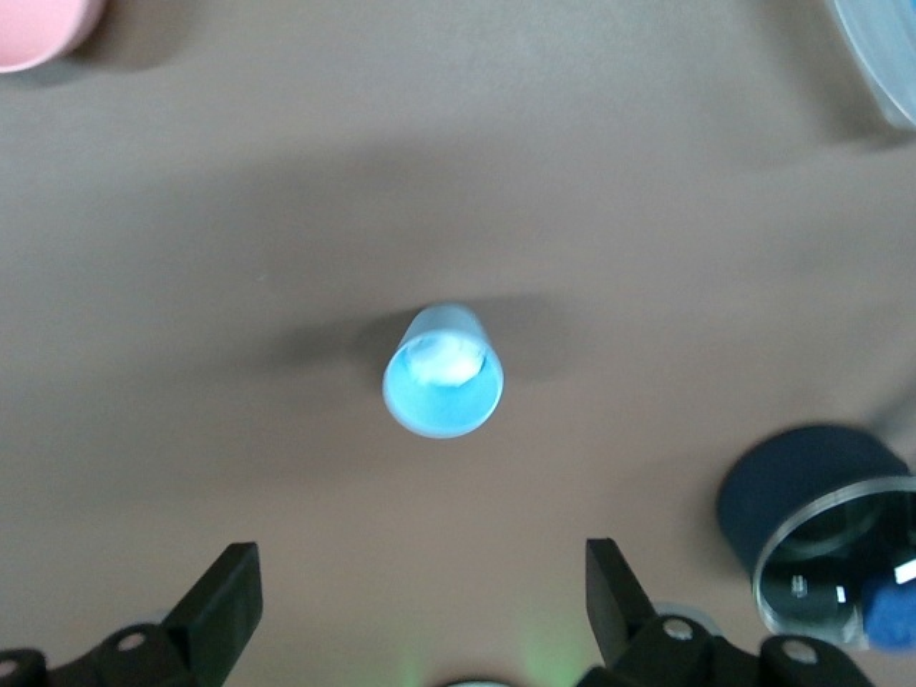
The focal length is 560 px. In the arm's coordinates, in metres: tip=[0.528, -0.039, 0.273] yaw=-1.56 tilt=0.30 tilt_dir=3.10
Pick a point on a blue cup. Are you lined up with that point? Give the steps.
Blue cup: pixel (444, 375)
Where the gripper would land: (448, 275)
Gap right in the picture ≈ -0.004 m
Gap up in the picture ≈ -0.071 m
Picture right, in the arm's axes = (cos(yaw), sin(yaw)) = (cos(-1.56), sin(-1.56)) = (0.011, -1.000)
Picture up, in the arm's axes = (-sin(yaw), cos(yaw)) = (1.000, 0.011)
Move = gap right · picture right + gap up · picture up = -0.004 · (0.011, -1.000) + (-0.071) · (1.000, 0.011) = (-0.071, 0.003) m
Target = tip + move = (0.528, -0.039) + (-0.071, 0.003) = (0.457, -0.036) m
Distance to move = √((-0.071)² + 0.003²) = 0.071 m
Lined up (within 0.02 m)? 0.071 ≥ 0.02, so no
